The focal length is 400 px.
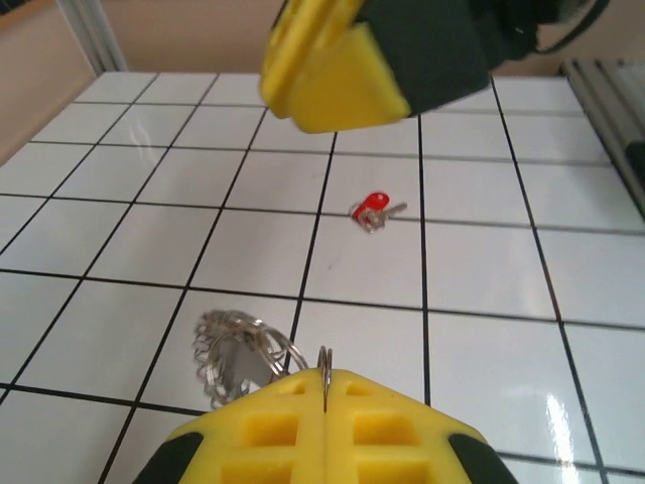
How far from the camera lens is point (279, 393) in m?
0.078

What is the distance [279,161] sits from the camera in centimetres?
45.4

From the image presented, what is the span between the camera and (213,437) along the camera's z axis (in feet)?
0.209

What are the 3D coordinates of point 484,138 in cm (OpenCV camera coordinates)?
(19.0, -12.2, 46.0)

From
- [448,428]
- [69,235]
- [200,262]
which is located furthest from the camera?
[69,235]

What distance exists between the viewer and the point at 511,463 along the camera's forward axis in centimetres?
23.9

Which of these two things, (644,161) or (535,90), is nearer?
(644,161)

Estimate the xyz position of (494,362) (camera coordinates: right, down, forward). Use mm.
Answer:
(124, 84, 282)

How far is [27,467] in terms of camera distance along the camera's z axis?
254 millimetres

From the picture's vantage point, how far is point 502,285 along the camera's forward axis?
325mm

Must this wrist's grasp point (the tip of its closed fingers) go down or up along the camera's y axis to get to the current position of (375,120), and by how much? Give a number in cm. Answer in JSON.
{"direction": "up", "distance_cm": 7.5}

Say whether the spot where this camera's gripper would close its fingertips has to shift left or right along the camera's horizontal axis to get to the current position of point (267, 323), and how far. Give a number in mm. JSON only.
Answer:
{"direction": "left", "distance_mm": 43}

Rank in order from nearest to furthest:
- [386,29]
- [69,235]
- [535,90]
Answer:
[386,29] → [69,235] → [535,90]

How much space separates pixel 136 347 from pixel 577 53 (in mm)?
674

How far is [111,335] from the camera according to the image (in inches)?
12.41

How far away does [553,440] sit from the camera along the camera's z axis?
0.246 m

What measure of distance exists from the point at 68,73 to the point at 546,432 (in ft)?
2.489

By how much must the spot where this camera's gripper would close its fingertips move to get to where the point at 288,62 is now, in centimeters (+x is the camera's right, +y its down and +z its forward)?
(-1.4, -10.4, 5.9)

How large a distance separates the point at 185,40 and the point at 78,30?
0.546ft

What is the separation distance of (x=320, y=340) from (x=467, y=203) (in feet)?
0.668

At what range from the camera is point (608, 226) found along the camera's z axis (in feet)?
1.181

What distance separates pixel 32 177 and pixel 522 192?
0.543m

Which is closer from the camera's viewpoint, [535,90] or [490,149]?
[490,149]

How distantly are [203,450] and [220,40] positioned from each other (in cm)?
68.7

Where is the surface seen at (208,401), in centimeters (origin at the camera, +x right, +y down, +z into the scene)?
(-7.8, 11.0, 27.7)

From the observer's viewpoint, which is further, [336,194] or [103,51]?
[103,51]

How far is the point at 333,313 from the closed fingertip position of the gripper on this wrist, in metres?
0.225
